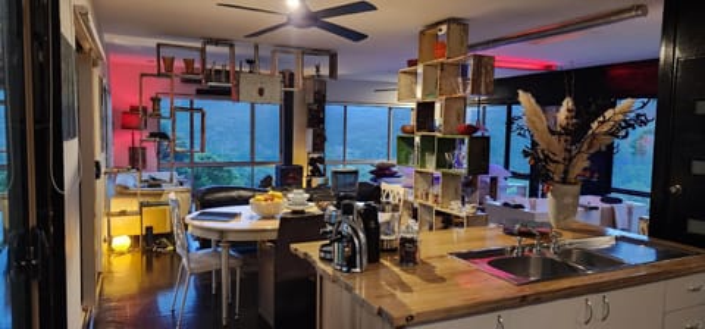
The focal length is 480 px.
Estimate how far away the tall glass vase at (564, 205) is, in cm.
251.8
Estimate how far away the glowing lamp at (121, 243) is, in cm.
534.4
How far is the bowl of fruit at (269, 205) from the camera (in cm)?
382.0
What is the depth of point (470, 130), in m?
4.12
